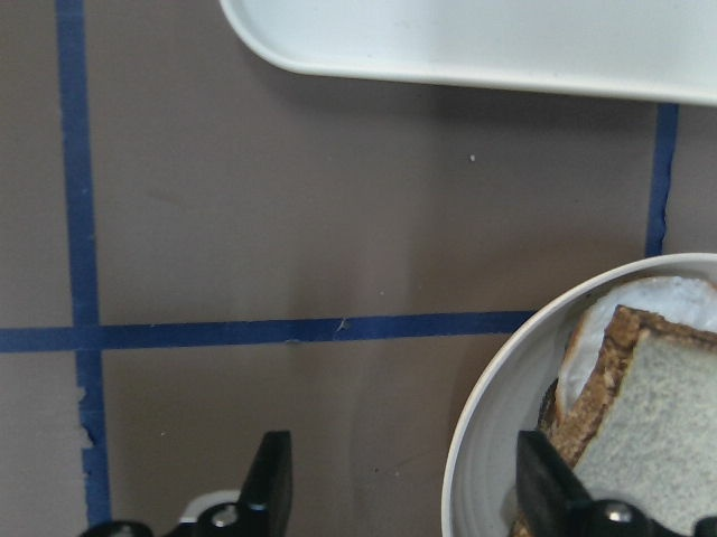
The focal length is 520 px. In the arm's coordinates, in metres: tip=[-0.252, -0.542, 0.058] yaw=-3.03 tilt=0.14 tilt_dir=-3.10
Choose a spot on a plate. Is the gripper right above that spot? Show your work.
Plate: pixel (501, 407)
Spot straight below the gripper: (372, 388)
Offset right in the picture ≈ 0.053 m
Offset up in the picture ≈ -0.009 m
Picture right, in the arm's axes = (cos(yaw), sin(yaw)) = (cos(-3.03), sin(-3.03)) = (-0.994, -0.111)
Picture up, in the arm's axes = (-sin(yaw), cos(yaw)) = (0.111, -0.994)
Move = offset right * picture right + offset up * picture up = 0.053 * (-0.994, -0.111) + (-0.009) * (0.111, -0.994) = (-0.054, 0.003) m
Goal = tip + move = (-0.252, -0.542) + (-0.054, 0.003) = (-0.306, -0.539) m
Distance to move = sqrt((-0.054)^2 + 0.003^2) = 0.054 m
Lined up (within 0.02 m)? 0.054 >= 0.02, so no
